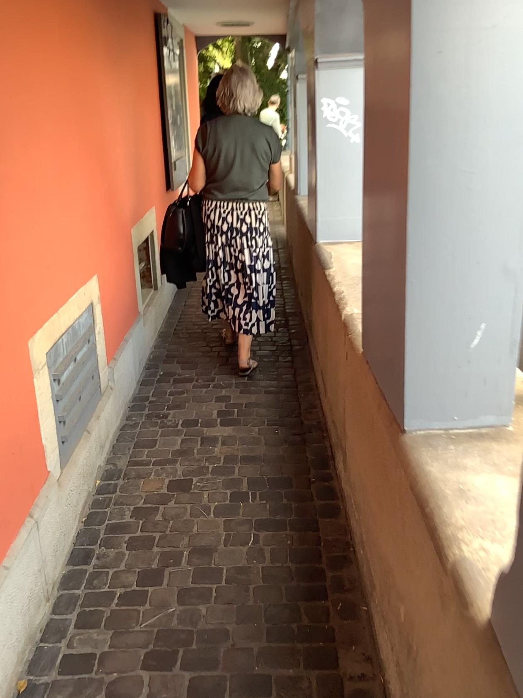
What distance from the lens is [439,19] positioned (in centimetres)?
118

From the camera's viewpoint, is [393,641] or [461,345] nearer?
[461,345]

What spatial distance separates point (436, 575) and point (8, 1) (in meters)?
1.87

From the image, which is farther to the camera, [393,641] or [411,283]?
[393,641]

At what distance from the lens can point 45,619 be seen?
6.49ft

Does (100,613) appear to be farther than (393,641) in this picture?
Yes

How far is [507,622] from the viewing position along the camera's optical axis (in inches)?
33.3

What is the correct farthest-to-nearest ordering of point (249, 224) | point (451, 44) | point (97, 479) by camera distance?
point (249, 224)
point (97, 479)
point (451, 44)

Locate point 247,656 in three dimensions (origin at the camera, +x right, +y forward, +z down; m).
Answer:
(-0.04, 1.84, 0.85)

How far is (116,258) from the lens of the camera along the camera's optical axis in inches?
130

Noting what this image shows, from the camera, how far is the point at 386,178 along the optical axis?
1615 mm

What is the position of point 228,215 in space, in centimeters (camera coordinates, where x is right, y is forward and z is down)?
(-18, 359, -73)

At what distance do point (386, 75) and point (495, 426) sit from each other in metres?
0.83

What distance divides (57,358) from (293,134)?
2.06 meters

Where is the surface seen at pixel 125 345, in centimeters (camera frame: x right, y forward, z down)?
(-71, 347, -2)

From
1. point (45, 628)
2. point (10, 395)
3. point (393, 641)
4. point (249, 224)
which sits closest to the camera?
point (393, 641)

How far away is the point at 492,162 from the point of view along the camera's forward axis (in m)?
1.28

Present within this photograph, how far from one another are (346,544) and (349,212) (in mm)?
1697

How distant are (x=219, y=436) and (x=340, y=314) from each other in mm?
817

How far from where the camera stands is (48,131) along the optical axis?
2.19 meters

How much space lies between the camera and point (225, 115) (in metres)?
3.46

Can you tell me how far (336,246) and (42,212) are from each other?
1.65m

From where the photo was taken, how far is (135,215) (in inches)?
151
